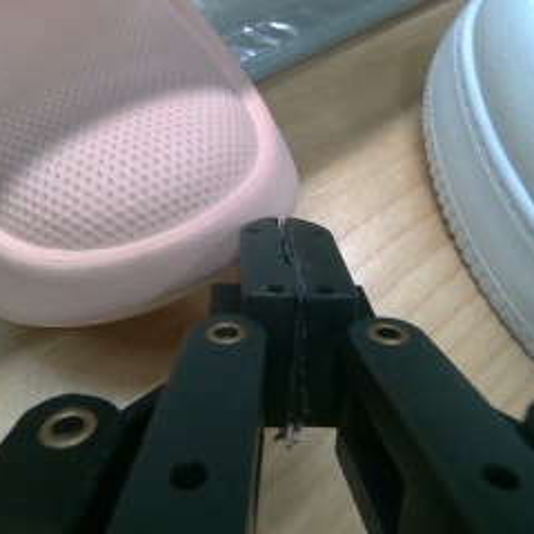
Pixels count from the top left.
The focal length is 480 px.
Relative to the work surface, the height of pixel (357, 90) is 0 mm.
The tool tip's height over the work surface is 33 mm.
